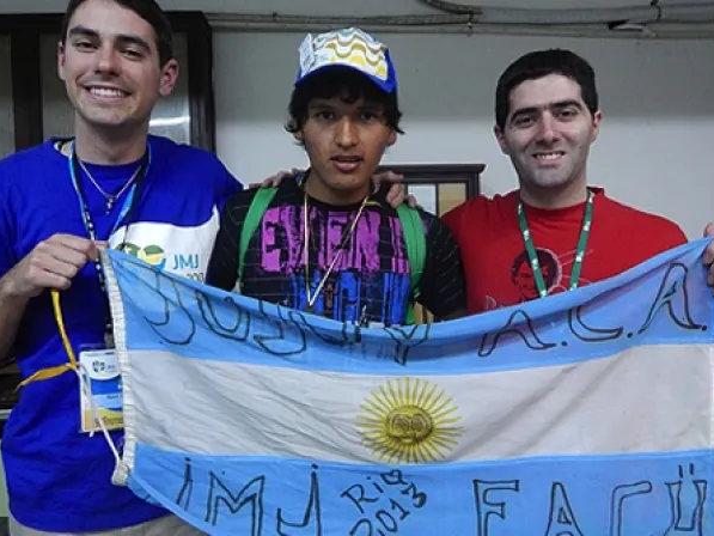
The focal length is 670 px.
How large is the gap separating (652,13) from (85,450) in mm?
2900

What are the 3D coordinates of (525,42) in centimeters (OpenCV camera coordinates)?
(75, -100, 297)

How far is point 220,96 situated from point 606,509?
7.49 feet

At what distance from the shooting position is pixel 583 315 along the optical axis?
1175 mm

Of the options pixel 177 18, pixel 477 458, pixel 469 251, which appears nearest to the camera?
pixel 477 458

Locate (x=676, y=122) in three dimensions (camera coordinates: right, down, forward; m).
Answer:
(1.48, -0.67, 3.08)

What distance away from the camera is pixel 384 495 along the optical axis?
3.81 ft

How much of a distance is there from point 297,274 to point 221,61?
189 cm

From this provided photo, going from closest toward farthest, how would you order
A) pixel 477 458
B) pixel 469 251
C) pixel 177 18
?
pixel 477 458, pixel 469 251, pixel 177 18

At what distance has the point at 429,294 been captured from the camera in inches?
52.7

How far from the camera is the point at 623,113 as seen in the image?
305 cm

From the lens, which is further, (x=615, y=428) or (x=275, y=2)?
(x=275, y=2)

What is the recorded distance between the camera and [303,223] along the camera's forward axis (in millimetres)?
1275

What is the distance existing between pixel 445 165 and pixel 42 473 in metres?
2.11

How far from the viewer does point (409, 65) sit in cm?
292

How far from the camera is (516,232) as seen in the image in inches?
54.1

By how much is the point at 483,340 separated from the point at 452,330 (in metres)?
0.07

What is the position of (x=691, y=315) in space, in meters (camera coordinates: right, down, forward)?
(0.59, 0.08, 1.18)

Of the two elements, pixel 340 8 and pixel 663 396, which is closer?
pixel 663 396

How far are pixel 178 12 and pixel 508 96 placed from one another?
70.2 inches

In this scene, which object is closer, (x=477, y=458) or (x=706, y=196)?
(x=477, y=458)

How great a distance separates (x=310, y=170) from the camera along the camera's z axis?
1.33 m

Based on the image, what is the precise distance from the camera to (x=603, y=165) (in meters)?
3.07
